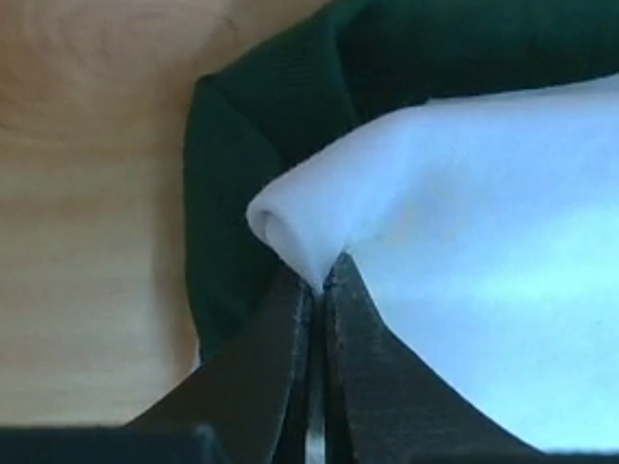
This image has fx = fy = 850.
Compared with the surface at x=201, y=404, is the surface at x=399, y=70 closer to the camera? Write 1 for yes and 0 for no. 0
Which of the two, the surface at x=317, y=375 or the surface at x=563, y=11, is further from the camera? The surface at x=563, y=11 is further.
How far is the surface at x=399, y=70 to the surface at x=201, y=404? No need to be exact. roughly 11 cm
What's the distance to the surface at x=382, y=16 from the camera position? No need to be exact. I'd estimate 17 cm.
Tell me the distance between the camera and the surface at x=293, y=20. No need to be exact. That's 17 cm.
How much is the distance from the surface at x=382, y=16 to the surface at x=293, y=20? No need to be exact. Straight line: 2 cm.
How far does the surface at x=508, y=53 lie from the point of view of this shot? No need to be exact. The surface at x=508, y=53 sits about 19 cm away.
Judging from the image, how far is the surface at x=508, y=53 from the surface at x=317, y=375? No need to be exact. 11 cm
